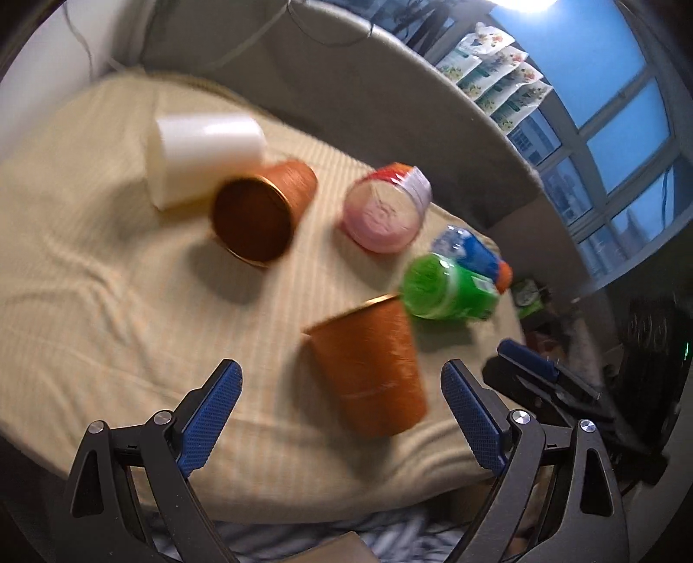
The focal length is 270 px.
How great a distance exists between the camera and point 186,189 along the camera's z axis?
167 millimetres

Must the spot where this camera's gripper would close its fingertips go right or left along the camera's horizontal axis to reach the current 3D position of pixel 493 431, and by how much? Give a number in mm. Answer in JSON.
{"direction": "right", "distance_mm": 46}

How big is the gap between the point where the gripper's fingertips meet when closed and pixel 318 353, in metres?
0.046

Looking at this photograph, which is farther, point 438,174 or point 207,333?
point 438,174

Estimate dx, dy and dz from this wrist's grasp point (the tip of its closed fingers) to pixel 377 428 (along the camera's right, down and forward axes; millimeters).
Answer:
(23, 53, 20)

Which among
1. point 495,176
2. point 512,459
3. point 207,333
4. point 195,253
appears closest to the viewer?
point 512,459

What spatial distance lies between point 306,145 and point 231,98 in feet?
0.507

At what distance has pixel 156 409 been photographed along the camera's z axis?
0.385ft

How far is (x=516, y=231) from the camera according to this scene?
562 mm

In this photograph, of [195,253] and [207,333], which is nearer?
[207,333]

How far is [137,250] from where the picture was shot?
153 millimetres

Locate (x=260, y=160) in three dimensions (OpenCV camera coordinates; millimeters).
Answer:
(-68, -108, 201)

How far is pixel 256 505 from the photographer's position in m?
0.117

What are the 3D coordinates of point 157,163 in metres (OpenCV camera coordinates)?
(-0.132, -0.090, 0.143)

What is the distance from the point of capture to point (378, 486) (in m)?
0.163

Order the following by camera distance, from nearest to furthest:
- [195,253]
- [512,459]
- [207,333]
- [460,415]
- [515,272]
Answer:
[512,459], [460,415], [207,333], [195,253], [515,272]

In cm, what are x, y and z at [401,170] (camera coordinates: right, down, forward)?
(6.5, -12.8, 26.6)

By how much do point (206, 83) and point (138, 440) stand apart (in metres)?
0.464

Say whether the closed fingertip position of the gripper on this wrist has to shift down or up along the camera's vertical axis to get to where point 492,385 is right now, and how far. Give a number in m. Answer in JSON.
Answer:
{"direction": "down", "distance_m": 0.019}

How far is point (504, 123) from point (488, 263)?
46.5 cm

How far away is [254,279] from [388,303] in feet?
0.344

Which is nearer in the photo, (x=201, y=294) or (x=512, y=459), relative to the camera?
(x=512, y=459)

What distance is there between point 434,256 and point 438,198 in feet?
1.042

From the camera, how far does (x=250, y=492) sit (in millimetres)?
121

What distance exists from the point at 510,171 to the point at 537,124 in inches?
42.03

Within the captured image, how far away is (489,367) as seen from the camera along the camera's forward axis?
125mm

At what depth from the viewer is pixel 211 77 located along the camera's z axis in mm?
291
